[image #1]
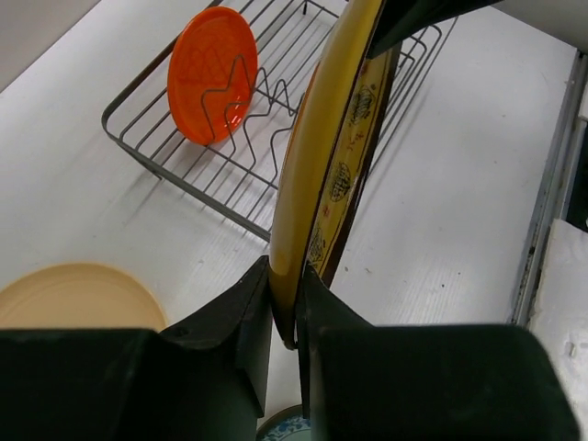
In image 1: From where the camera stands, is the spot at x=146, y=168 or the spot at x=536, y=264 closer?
the spot at x=146, y=168
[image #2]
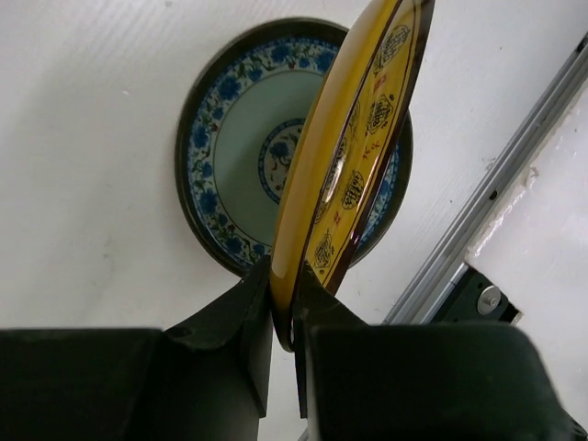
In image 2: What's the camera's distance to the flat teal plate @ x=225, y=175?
roughly 19.6 cm
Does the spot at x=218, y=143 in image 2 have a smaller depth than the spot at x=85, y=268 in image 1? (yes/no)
yes
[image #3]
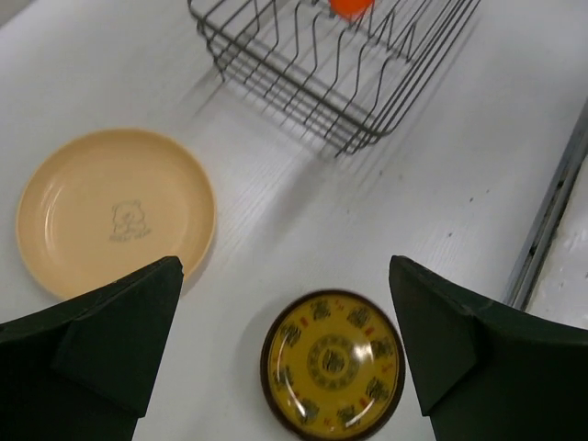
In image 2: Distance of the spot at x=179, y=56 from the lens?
roughly 18.8 cm
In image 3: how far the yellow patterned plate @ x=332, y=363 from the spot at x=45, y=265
roughly 30.8 cm
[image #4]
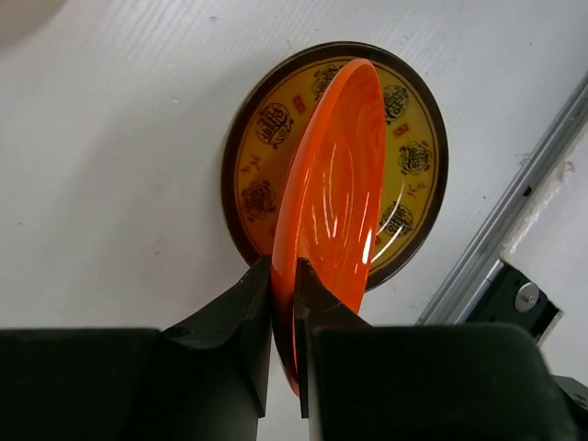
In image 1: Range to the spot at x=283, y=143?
roughly 48.1 cm
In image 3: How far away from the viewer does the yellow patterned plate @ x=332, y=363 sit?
roughly 37.0 cm
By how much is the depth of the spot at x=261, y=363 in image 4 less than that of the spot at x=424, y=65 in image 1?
46.4 cm
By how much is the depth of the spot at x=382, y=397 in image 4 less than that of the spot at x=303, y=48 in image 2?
16.4 cm
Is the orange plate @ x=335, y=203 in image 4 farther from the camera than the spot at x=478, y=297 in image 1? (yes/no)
no
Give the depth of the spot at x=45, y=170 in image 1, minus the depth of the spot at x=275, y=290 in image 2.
31.5 cm
